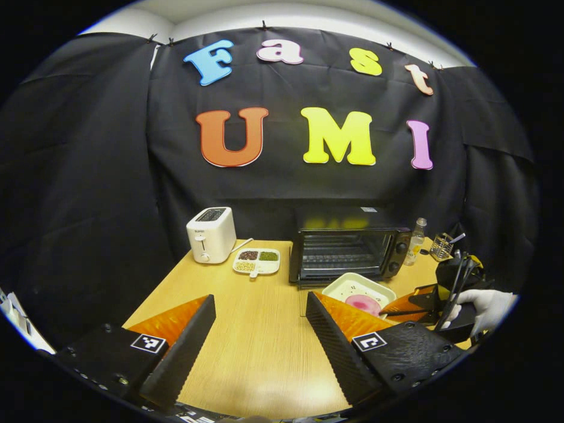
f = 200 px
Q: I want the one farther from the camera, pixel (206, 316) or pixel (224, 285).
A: pixel (224, 285)
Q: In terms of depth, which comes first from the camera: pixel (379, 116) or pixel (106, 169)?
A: pixel (106, 169)
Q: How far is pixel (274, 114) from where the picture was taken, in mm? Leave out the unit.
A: 723
